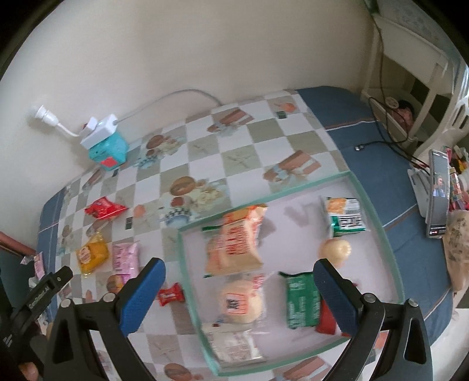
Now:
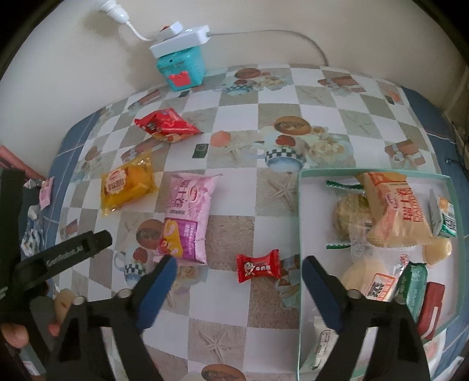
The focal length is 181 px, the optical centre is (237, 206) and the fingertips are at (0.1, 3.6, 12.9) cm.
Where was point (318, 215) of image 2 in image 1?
[199, 254]
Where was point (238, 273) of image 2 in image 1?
[159, 300]
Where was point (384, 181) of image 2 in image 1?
[226, 223]
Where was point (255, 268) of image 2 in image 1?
[166, 296]
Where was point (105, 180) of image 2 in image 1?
[79, 255]
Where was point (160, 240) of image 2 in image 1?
[116, 288]
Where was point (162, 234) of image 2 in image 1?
[115, 284]
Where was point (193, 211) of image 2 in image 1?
[126, 268]
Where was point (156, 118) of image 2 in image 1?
[95, 209]
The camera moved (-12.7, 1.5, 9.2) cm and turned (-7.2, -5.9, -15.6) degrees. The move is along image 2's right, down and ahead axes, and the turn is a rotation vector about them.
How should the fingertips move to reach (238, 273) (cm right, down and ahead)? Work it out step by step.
Same point in image 1: (159, 300)
Lens distortion: too large to triangulate
Estimated depth ≈ 16.7 cm
Right of the camera ≈ 0.1 cm
Down from the camera ≈ 6.5 cm
Offset = (right, down, depth) - fingertips = (0.1, 6.5, 16.7) - (0.1, 3.6, 12.9) = (0.0, 2.9, 3.8) cm
Would closing now pinch that exact spot? no
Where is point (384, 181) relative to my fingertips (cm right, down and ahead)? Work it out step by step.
Same point in image 1: (226, 223)
Lens distortion: too large to triangulate
Estimated depth ≈ 12.4 cm
Right of the camera ≈ 13.5 cm
Down from the camera ≈ -2.3 cm
Offset = (right, down, depth) - fingertips = (13.5, -2.3, 12.4) - (0.1, 3.6, 12.9) = (13.4, -5.9, -0.5) cm
Would closing now pinch that exact spot? no
